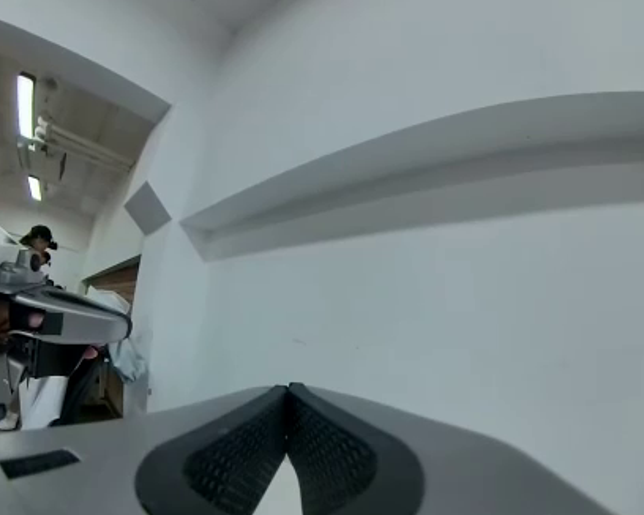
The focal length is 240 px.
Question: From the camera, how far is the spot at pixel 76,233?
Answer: 356.2 cm

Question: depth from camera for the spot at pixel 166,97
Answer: 98.5 cm

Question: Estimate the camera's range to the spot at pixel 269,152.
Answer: 68.9 cm

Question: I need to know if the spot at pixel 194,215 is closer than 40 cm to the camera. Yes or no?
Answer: no

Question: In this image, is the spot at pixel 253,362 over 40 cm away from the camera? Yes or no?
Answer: yes

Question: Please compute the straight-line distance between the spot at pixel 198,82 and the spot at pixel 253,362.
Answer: 159.2 cm

